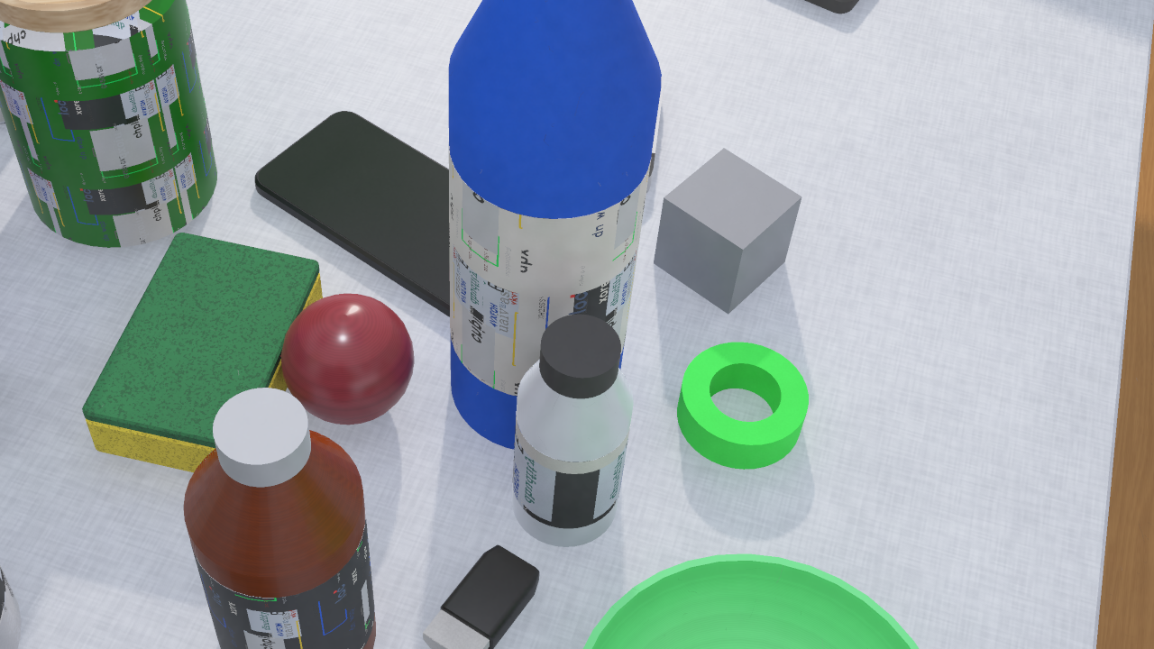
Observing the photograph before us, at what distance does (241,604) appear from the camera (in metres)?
0.499

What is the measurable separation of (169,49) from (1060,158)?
0.460m

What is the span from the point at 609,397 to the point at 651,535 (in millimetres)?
94

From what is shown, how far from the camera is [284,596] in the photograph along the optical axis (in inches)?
19.39

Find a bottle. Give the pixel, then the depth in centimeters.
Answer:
(280,531), 47.6 centimeters

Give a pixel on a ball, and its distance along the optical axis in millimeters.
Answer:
(347, 359), 601 millimeters

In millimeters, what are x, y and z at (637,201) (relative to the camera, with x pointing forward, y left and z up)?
(543, -23, 46)

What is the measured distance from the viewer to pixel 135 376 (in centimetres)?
61.4

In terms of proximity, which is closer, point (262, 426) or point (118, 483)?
point (262, 426)

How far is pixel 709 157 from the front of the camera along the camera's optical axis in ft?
2.499

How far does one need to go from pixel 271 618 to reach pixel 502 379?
0.147 metres

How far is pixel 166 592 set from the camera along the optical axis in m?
0.585

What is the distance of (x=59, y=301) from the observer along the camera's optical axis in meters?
0.675

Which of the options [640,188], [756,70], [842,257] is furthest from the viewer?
[756,70]

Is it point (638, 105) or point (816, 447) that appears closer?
point (638, 105)

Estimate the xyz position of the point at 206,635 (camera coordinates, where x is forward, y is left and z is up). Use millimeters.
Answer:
(575, 146, -123)

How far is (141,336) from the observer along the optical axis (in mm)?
627

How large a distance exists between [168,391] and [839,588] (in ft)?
0.940

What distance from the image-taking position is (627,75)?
0.494 meters
